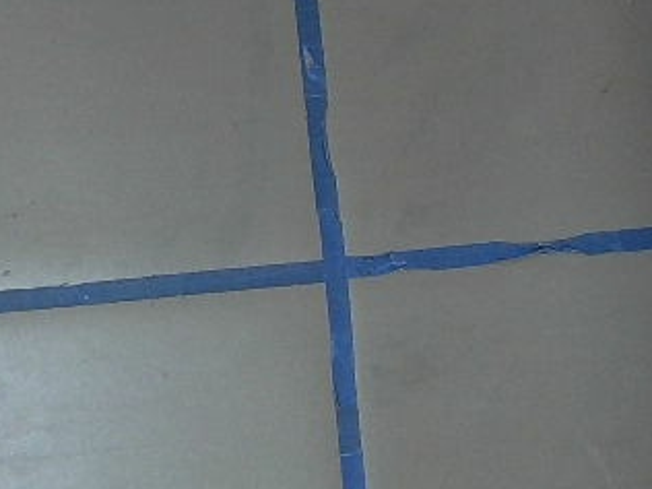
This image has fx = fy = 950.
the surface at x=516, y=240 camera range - 422 mm
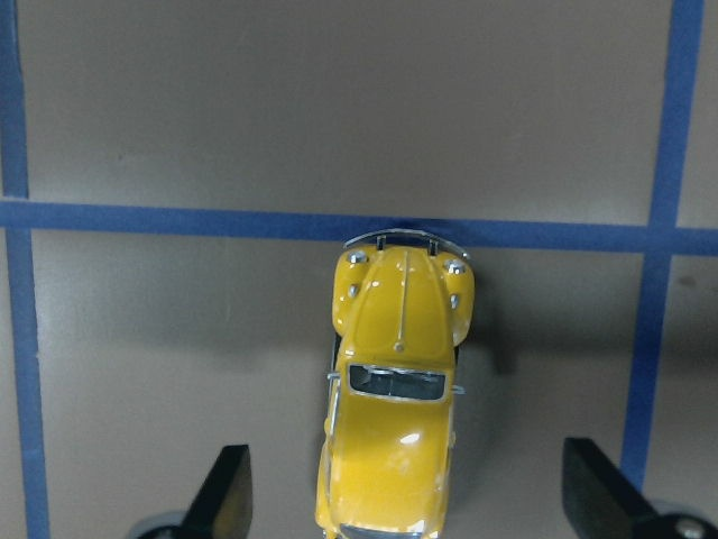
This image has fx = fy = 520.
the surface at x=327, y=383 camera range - 203 mm
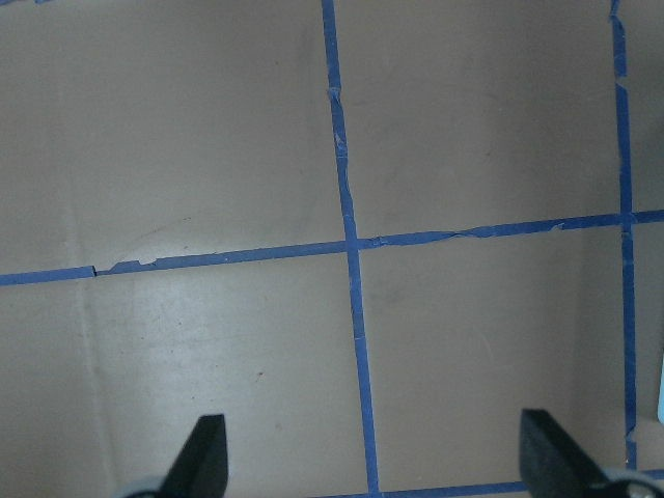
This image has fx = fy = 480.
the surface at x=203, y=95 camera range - 409 mm
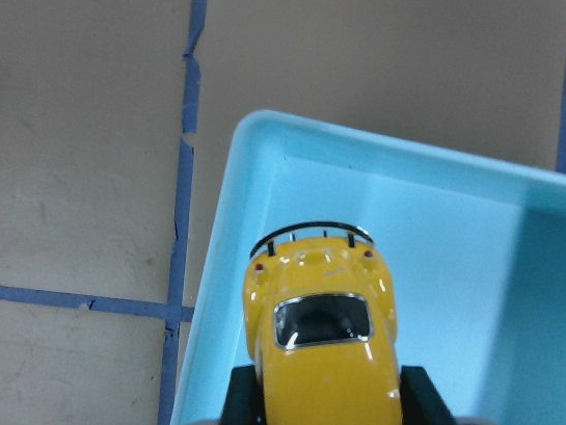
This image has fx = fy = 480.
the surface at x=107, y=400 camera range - 328 mm
